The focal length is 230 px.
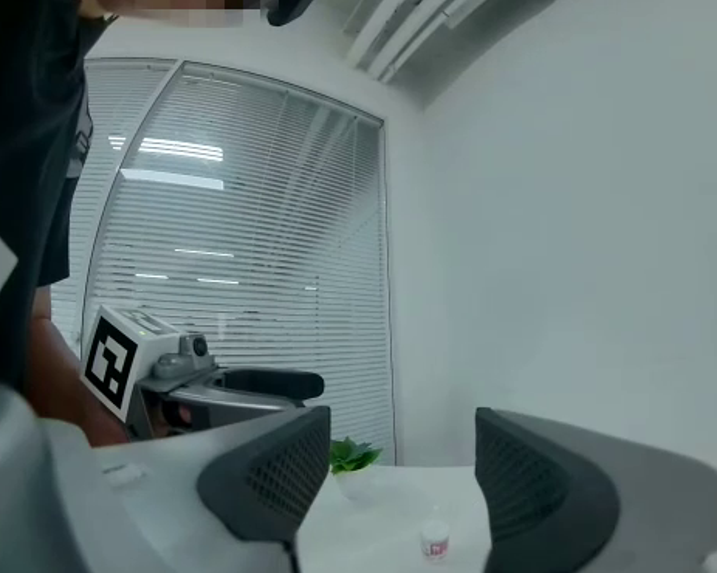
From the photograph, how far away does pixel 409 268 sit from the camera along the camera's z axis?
1.04 meters

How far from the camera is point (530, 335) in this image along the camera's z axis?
0.67 meters

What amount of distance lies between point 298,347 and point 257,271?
0.972 ft

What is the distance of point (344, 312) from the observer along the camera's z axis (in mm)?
908

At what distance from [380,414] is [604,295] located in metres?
0.91

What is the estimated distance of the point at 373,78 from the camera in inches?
47.65

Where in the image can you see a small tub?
[437,542]

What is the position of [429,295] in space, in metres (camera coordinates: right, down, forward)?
(0.332, 0.040, 1.059)

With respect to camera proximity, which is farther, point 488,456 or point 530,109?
point 530,109

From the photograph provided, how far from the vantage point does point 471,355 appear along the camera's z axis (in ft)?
2.95

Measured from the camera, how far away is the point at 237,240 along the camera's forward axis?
2.585 feet

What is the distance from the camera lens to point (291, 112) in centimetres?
96.8

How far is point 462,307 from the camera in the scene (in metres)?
0.97

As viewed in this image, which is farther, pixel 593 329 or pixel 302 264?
pixel 302 264

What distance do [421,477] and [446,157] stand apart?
1449mm

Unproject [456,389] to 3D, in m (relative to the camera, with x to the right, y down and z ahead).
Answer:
(0.436, 0.476, 0.953)

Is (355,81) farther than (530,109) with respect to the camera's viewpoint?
Yes

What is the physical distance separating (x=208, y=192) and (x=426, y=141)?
1227 mm
